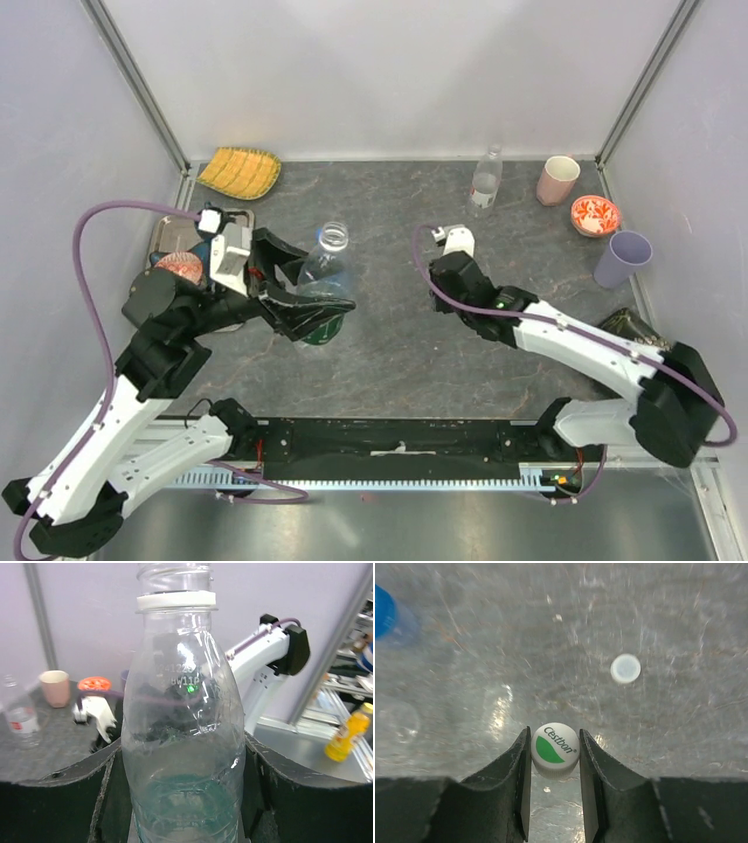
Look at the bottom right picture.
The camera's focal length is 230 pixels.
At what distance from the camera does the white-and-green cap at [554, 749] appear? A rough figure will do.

approximately 12 centimetres

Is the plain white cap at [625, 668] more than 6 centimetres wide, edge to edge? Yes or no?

no

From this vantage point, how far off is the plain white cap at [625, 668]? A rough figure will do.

approximately 25 centimetres

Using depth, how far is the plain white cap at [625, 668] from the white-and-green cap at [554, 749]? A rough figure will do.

approximately 17 centimetres

